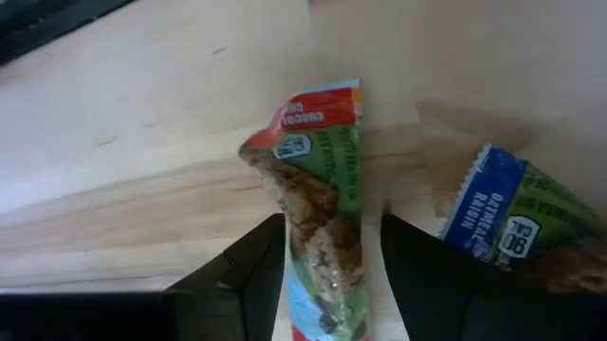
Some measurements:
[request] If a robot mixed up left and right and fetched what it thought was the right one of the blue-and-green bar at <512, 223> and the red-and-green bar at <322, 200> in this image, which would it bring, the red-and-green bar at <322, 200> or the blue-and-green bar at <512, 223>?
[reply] the red-and-green bar
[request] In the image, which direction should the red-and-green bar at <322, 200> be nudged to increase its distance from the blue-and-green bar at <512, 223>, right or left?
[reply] left
